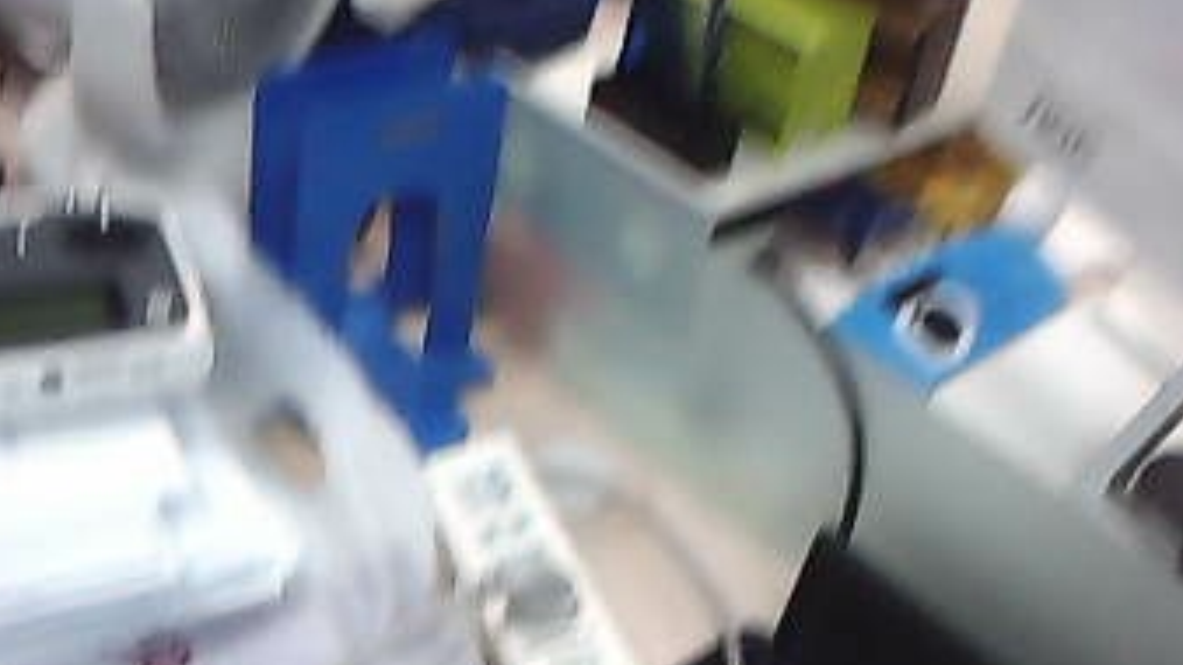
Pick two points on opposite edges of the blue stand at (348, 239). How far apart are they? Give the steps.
Actual span ≈ 14.3 cm
Edges: (254, 233), (485, 248)
Span in the image = √((485 − 254)² + (248 − 233)²) = 231 px
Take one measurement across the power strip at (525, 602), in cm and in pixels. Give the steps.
Actual span ≈ 6.0 cm
Edges: (483, 625), (585, 571)
Span in the image = √((585 − 483)² + (625 − 571)²) = 115 px
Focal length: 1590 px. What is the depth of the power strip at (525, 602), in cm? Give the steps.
Depth = focal length × actual span ÷ span in the image = 1590 × 6.0 ÷ 115 = 83.0 cm
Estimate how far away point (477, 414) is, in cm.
96.9
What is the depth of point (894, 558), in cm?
80.7
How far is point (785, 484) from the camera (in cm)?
86.0
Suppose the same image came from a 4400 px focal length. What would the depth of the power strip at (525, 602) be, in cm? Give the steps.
Depth = focal length × actual span ÷ span in the image = 4400 × 6.0 ÷ 115 = 229.6 cm
